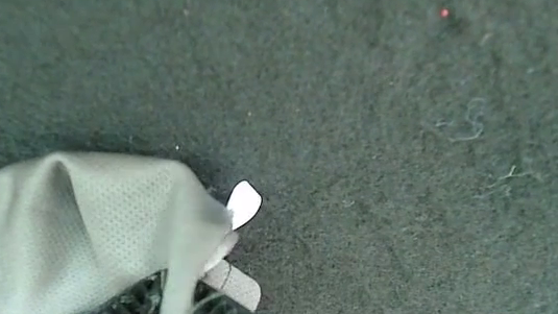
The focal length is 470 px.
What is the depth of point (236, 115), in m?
0.142
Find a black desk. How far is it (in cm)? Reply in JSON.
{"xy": [381, 131], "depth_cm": 14.8}
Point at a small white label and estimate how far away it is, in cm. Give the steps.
Location: (243, 203)
Opposite edges: (231, 214), (255, 190)
Apparent span = sqrt((255 - 231)**2 + (214 - 190)**2) = 34 px
Physical span ~ 1.1 cm
Depth = focal length * physical span / apparent span = 470 * 1.1 / 34 = 15.2 cm
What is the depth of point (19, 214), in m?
0.145
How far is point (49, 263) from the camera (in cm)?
15.0
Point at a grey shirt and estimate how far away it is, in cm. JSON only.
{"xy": [48, 248], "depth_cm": 14.9}
